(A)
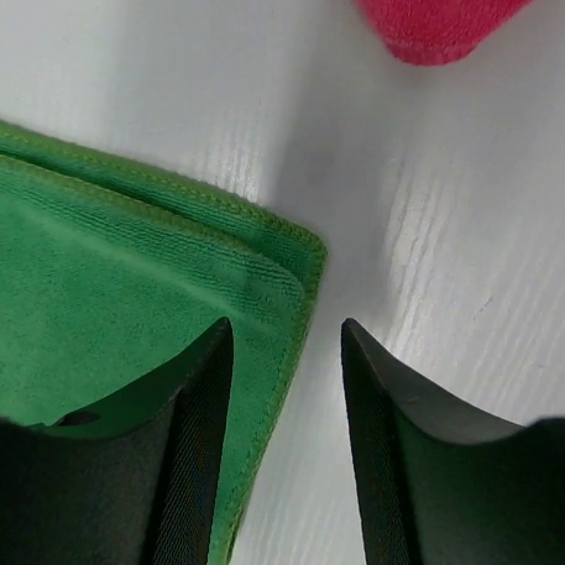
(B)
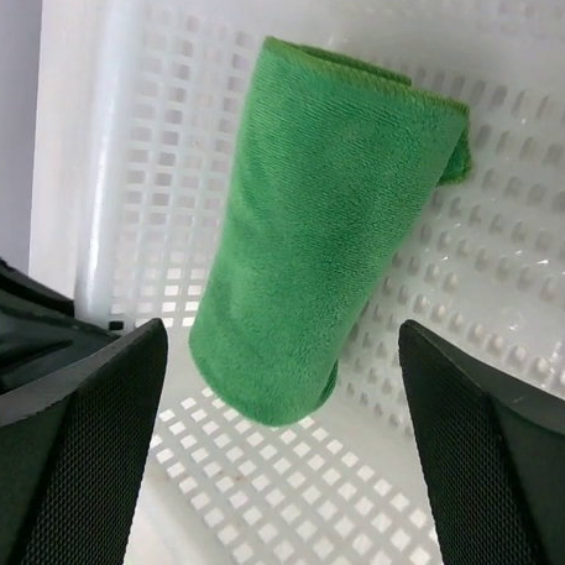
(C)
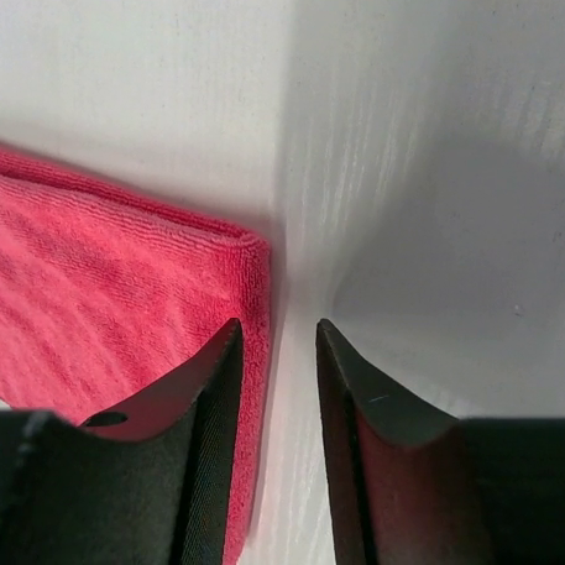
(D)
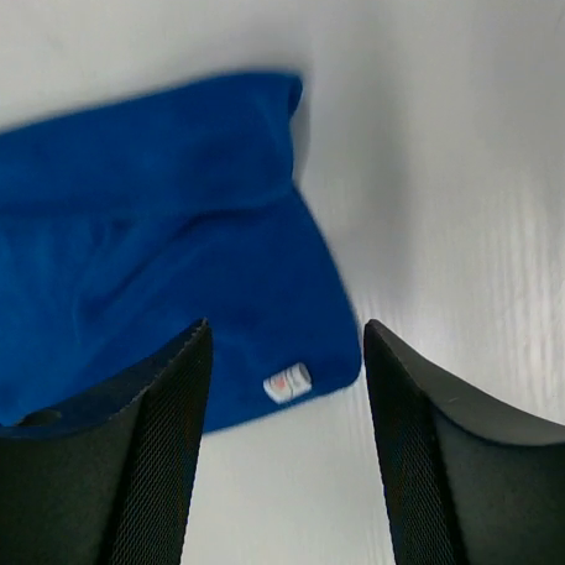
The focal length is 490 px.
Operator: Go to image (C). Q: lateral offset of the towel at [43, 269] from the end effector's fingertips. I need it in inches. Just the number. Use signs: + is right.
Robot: -4.3
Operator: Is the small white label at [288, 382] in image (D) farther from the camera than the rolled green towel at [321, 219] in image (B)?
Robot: Yes
